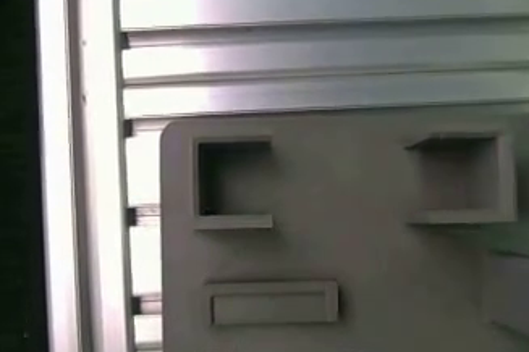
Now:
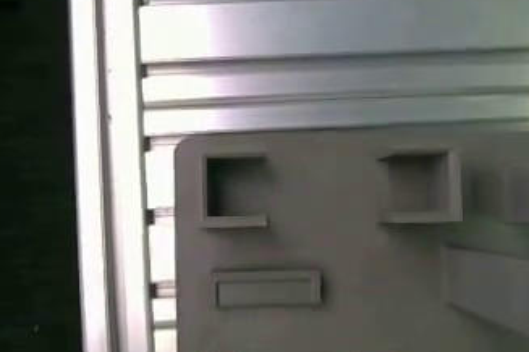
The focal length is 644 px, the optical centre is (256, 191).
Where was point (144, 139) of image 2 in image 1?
[125, 123]
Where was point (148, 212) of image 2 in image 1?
[128, 210]
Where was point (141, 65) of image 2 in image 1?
[121, 34]
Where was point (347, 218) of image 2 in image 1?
[368, 218]
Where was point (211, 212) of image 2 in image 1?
[204, 210]
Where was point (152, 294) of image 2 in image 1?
[134, 309]
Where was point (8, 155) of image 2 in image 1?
out of view
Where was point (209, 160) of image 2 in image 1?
[202, 148]
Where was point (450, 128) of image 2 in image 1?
[492, 110]
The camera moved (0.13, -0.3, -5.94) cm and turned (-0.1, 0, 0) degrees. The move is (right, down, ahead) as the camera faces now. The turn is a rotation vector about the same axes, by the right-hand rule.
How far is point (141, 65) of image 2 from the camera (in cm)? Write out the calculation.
Match in image 1: (121, 34)
Lens distortion: small
Corrected for the turn = (121, 34) rotated by (0.1, 0, 0) degrees = (121, 33)
Parallax in y = 33 - 65 = -32 px
Pixels from centre = 33 - 191 = -158 px
Depth = (focal length * move down - pixels from centre * move ahead) / parallax = (644 * (-0.3) - (-158) * (-5.94)) / (-32) = (-193.2 - 938.52) / (-32) = -1131.72 / (-32) = 35.4 cm
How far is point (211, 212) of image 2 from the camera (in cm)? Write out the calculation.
Match in image 1: (204, 210)
Lens distortion: small
Corrected for the turn = (204, 210) rotated by (0.1, 0, 0) degrees = (204, 209)
Parallax in x = 204 - 211 = -7 px, too small to triangulate
Depth: about 31.6 cm
